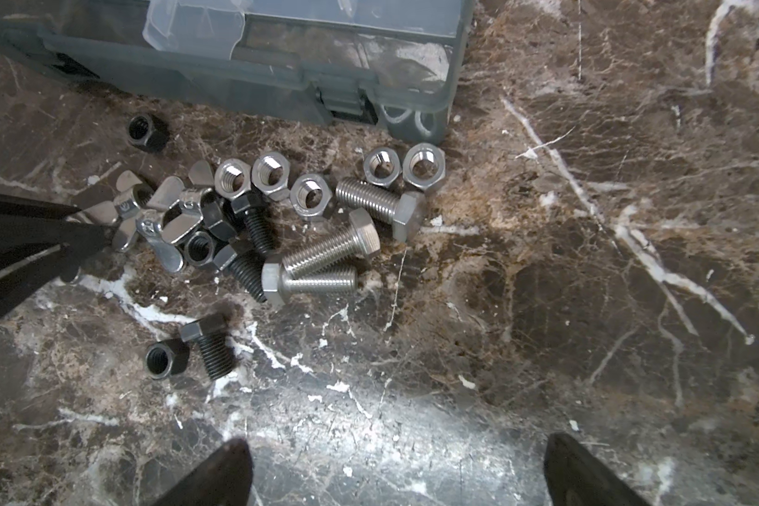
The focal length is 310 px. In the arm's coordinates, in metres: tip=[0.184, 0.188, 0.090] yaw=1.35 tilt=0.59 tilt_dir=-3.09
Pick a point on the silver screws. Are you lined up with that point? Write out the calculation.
Silver screws: at (331, 250)
Going straight down, the gripper lands at: (423, 387)
Error right in the image ≈ -0.044 m
Error up in the image ≈ 0.070 m
Image right, in the arm's axes = (cos(yaw), sin(yaw)) = (cos(1.35), sin(1.35)) = (0.219, 0.976)
Image up, in the arm's axes = (-sin(yaw), cos(yaw)) = (-0.976, 0.219)
Move = error right · image right + error up · image up = -0.044 · (0.219, 0.976) + 0.070 · (-0.976, 0.219) = (-0.078, -0.028) m
New position = tip + move = (0.184, 0.188) + (-0.078, -0.028) = (0.106, 0.160) m
Length of the move = √((-0.078)² + (-0.028)²) = 0.083 m
Lined up (within 0.02 m)? 0.083 ≥ 0.02, so no
